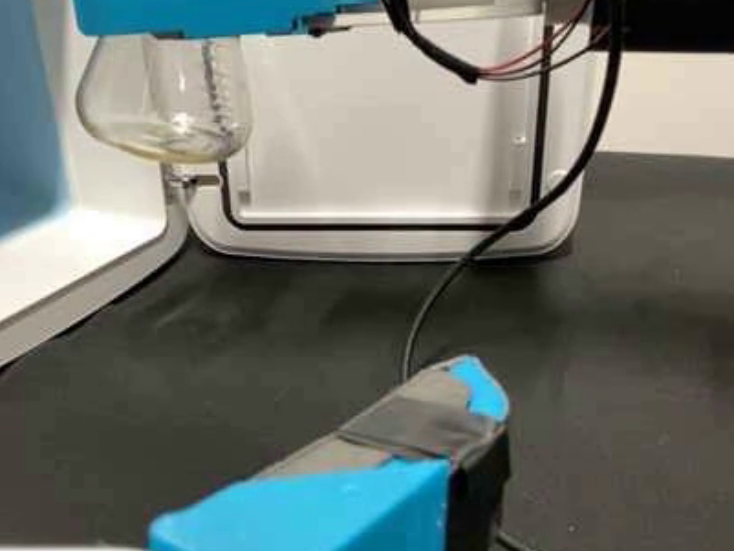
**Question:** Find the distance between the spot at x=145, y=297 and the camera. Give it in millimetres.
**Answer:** Approximately 520mm.

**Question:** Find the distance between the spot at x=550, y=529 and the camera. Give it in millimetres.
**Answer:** Approximately 316mm.

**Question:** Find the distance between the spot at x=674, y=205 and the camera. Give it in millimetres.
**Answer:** Approximately 637mm.

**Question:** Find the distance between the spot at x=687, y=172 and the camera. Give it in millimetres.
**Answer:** Approximately 707mm.

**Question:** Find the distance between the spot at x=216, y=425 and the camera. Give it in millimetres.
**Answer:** Approximately 385mm.

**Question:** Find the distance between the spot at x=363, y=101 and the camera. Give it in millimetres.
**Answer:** Approximately 528mm.

